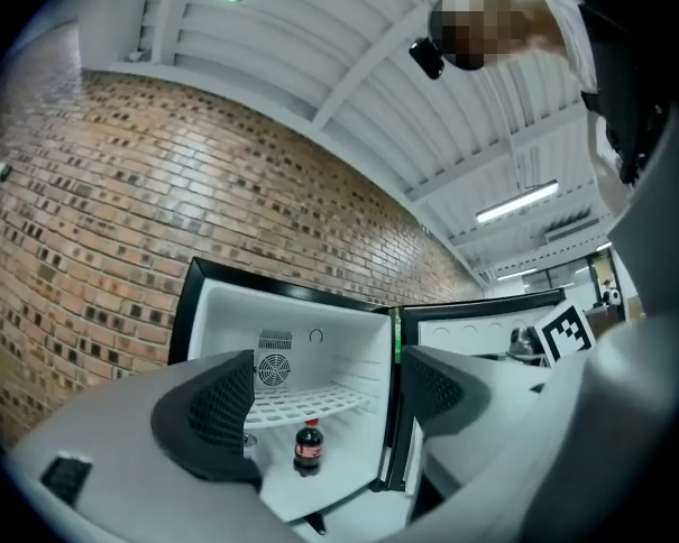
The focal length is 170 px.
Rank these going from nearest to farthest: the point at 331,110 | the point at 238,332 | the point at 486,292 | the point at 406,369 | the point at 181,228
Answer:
1. the point at 406,369
2. the point at 238,332
3. the point at 181,228
4. the point at 331,110
5. the point at 486,292

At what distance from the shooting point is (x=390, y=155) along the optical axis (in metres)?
1.65

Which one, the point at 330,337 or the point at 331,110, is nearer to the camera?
the point at 330,337

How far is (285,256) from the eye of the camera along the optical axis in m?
0.78

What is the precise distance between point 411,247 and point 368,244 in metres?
0.73

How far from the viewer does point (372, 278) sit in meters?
1.15

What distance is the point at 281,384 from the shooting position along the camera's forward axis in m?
0.37

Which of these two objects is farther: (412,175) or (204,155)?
(412,175)

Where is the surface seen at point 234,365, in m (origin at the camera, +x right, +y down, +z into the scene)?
(-0.047, 0.043, 0.063)

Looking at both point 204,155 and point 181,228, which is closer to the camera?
point 181,228

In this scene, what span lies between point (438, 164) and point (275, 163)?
6.232 feet

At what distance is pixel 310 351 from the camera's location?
1.508ft

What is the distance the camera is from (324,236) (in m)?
0.97

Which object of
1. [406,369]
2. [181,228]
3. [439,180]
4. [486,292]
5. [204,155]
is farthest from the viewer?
[486,292]

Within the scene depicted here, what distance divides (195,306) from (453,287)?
10.037 ft

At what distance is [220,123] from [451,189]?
8.446 feet

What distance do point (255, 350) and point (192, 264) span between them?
28.7cm

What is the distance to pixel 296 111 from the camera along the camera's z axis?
1.15 m

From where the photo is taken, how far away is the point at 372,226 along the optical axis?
4.310 feet

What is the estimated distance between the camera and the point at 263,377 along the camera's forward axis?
1.152 feet

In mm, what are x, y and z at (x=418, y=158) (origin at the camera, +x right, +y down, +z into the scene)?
(931, -1304, 1654)

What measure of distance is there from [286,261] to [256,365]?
0.50 meters

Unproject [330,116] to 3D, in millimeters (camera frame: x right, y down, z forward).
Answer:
(-63, -1373, 1163)
